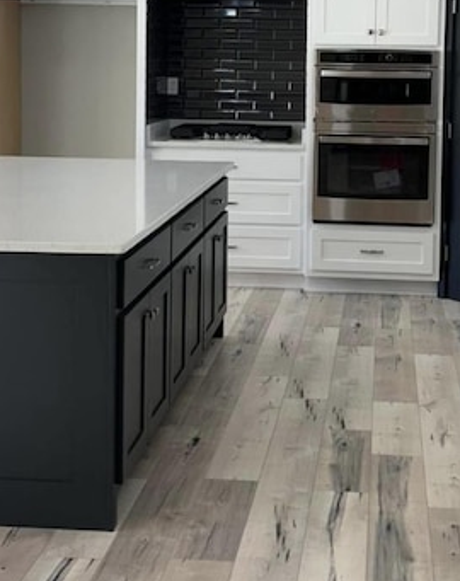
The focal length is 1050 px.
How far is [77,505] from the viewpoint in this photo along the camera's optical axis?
3217 millimetres

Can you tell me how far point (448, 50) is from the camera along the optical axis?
5.73m

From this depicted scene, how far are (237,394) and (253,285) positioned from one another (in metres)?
1.96

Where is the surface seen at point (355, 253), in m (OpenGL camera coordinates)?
(0.72, 0.22, -6.07)

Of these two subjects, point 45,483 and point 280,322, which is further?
point 280,322

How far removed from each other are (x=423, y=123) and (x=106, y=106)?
2.26 m

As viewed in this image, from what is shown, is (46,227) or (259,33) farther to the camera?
(259,33)

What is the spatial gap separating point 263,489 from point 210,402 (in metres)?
0.84

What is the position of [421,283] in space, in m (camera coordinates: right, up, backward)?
(1.12, 0.04, -6.16)

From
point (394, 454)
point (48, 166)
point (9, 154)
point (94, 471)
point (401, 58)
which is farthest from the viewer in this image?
point (9, 154)

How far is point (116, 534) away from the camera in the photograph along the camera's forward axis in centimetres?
322

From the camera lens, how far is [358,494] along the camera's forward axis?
3.47m

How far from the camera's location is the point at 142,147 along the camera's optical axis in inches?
245

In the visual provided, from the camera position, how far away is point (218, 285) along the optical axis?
16.1 feet

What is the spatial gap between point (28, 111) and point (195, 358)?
3.25 meters

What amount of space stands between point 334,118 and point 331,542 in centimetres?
320

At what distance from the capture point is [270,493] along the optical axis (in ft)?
11.5

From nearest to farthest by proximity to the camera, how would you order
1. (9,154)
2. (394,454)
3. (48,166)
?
(394,454) < (48,166) < (9,154)

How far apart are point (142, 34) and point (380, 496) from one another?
350cm

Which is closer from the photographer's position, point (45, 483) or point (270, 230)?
point (45, 483)

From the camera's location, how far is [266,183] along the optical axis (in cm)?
611

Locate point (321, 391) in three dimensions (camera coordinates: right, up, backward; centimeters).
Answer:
(38, -41, -446)

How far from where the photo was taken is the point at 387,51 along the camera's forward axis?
5.77m
